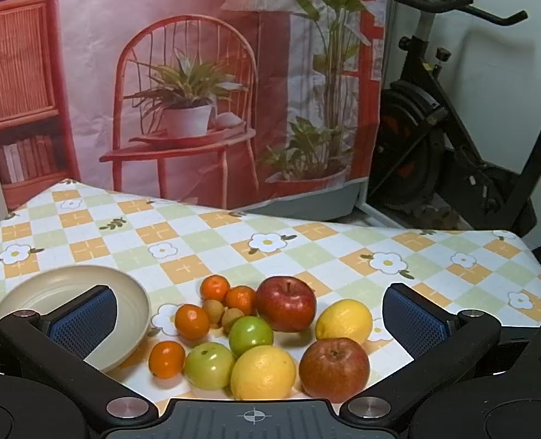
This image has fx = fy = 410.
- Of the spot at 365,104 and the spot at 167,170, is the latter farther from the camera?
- no
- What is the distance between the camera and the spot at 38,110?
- 85.5 centimeters
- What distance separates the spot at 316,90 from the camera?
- 126.5 centimeters
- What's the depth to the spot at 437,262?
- 57.7 centimeters
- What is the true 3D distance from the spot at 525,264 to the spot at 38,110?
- 106.5 centimeters
